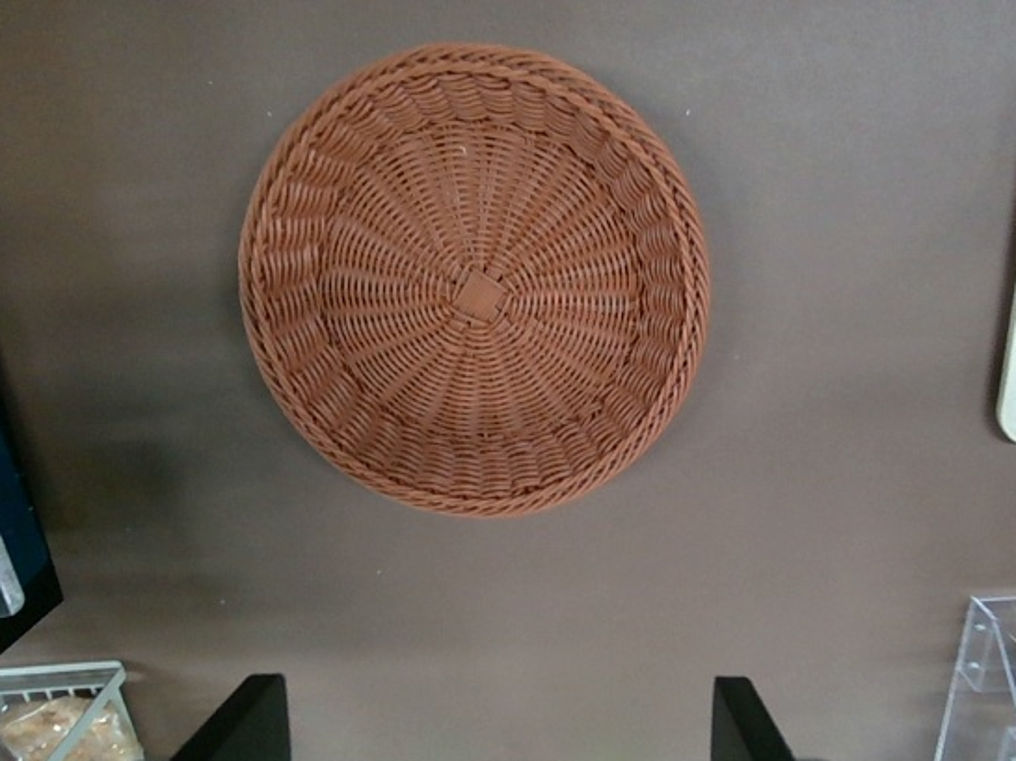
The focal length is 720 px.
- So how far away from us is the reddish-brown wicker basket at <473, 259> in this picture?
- 19 in from the camera.
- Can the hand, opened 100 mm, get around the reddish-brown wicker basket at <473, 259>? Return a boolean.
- False
